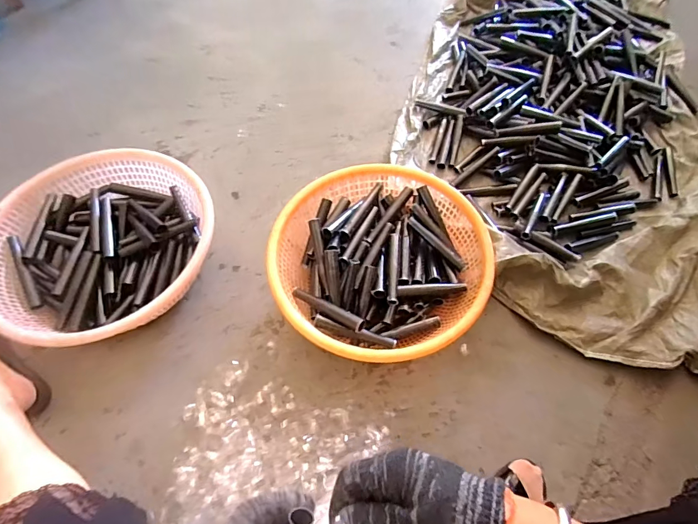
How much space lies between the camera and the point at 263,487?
0.625 m

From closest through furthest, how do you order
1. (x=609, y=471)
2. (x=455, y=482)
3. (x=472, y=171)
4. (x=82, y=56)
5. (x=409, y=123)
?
(x=455, y=482) < (x=609, y=471) < (x=472, y=171) < (x=409, y=123) < (x=82, y=56)

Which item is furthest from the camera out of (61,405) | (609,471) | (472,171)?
(472,171)

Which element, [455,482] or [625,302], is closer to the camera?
[455,482]

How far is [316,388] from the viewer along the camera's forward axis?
739 millimetres

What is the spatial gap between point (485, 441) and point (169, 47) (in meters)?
1.300

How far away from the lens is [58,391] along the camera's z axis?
0.760 meters

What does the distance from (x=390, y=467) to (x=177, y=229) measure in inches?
26.98

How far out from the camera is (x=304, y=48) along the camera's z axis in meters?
1.221

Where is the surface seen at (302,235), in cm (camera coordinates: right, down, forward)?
(-9.0, -5.4, 82.0)

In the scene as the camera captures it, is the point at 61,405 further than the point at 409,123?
No

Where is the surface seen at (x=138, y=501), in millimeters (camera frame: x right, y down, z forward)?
(-331, 381, 668)

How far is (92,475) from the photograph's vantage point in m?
0.692

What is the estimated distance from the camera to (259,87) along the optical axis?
1121 mm

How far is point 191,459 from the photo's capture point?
664 millimetres

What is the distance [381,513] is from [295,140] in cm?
91.1

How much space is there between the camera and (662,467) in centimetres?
64.3

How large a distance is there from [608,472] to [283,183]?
87.0cm

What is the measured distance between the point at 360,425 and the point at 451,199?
460mm

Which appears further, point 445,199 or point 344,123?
point 344,123

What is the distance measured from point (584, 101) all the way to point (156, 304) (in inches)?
41.91

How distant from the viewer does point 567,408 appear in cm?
70.6

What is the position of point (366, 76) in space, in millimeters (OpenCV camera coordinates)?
(53, -529, 1144)
